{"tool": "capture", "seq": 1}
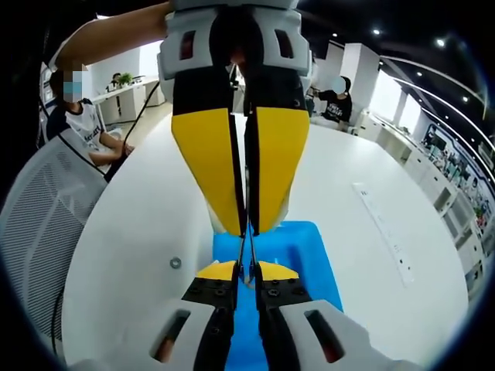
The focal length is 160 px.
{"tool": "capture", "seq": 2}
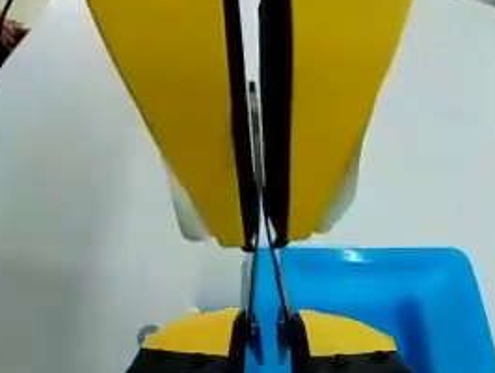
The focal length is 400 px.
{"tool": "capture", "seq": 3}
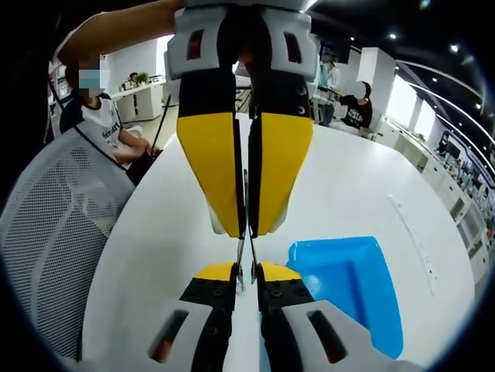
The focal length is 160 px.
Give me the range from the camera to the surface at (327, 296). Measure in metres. Close to 0.147 metres.
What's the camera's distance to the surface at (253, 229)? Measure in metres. It's about 0.067 metres away.
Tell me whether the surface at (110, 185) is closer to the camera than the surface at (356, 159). yes
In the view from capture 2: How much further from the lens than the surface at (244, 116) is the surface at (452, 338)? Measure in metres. About 0.128 metres further away.
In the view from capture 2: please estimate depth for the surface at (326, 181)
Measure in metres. Roughly 0.064 metres from the viewpoint.
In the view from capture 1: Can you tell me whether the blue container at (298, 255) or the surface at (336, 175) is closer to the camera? That would be the blue container at (298, 255).
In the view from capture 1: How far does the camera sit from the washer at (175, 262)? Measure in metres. Looks like 0.176 metres.
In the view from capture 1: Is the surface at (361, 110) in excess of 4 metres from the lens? no
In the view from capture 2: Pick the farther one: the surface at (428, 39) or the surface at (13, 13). Farther: the surface at (13, 13)
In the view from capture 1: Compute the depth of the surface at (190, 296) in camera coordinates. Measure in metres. Roughly 0.064 metres.
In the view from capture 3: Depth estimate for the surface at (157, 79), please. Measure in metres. Roughly 2.794 metres from the viewpoint.
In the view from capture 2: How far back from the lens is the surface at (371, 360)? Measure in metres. Somewhere near 0.083 metres.
